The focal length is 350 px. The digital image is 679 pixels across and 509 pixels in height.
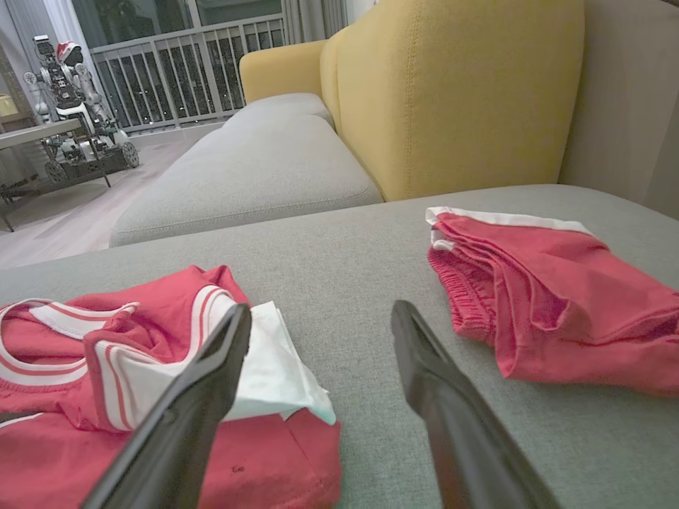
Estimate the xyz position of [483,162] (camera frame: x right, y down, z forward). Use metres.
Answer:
(0.247, -0.158, 0.619)

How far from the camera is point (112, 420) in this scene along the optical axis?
0.609 ft

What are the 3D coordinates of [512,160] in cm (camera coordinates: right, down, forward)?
(29.6, -16.2, 61.8)

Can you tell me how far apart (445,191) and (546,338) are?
0.482 m

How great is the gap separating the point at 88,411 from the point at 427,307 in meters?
0.242

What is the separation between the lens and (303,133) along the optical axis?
105.7cm

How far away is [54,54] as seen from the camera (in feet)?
7.451

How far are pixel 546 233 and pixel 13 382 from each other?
421 millimetres

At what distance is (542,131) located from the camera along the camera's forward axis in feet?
1.953

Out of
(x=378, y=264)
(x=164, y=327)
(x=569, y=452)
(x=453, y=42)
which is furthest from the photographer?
(x=453, y=42)

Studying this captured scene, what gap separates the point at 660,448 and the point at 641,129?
494 mm

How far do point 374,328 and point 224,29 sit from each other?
12.914 feet

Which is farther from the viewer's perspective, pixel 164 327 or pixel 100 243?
pixel 100 243

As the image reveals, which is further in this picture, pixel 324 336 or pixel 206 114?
pixel 206 114

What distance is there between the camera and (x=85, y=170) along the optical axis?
2467 mm

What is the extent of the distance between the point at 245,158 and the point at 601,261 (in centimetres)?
79.4

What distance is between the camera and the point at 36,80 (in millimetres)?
2247

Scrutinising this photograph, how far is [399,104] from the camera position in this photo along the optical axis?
0.598 meters

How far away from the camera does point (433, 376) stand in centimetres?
8.1

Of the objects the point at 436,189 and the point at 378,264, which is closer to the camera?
the point at 378,264

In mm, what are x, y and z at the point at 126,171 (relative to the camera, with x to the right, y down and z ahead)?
(-1674, -655, 2633)

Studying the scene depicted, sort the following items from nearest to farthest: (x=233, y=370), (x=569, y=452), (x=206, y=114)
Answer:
(x=233, y=370), (x=569, y=452), (x=206, y=114)

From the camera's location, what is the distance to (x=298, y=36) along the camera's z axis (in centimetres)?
326.0
